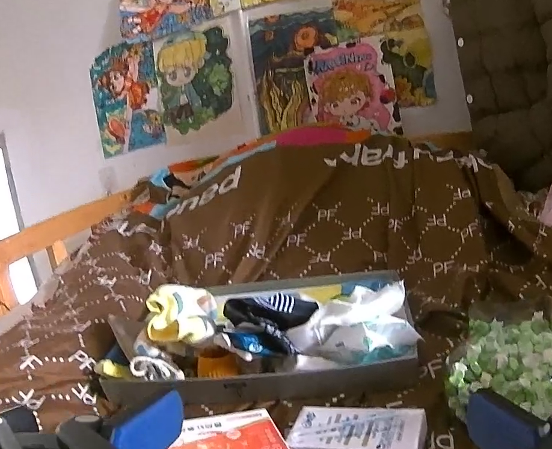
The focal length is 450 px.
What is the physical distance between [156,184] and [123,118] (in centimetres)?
36.8

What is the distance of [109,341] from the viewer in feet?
1.77

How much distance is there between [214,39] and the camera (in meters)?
1.30

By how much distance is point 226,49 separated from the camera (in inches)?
51.14

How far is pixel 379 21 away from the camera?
119.2 cm

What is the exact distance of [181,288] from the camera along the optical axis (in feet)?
1.67

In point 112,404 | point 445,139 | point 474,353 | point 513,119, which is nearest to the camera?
point 474,353

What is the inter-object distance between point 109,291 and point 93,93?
1.00m

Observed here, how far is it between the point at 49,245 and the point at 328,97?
0.84 meters

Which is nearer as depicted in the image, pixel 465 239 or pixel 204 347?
pixel 204 347

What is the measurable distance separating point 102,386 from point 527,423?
474mm

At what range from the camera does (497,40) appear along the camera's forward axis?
0.80 metres

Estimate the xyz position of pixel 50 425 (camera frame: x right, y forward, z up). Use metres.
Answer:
(-0.238, 0.383, -0.195)

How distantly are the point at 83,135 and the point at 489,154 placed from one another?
1.28m

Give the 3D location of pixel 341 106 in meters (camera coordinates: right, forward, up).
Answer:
(0.184, 1.258, 0.344)

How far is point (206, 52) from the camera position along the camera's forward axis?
1.31m

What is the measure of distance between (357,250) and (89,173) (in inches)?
44.34

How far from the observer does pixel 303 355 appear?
0.42 metres

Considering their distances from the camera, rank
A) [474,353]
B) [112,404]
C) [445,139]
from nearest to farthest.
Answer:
[474,353] < [112,404] < [445,139]

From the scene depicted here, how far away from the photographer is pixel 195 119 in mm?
1364

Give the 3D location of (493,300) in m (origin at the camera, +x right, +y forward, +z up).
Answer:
(0.270, 0.505, -0.090)

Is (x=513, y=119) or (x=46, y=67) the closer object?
(x=513, y=119)

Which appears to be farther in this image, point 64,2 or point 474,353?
point 64,2
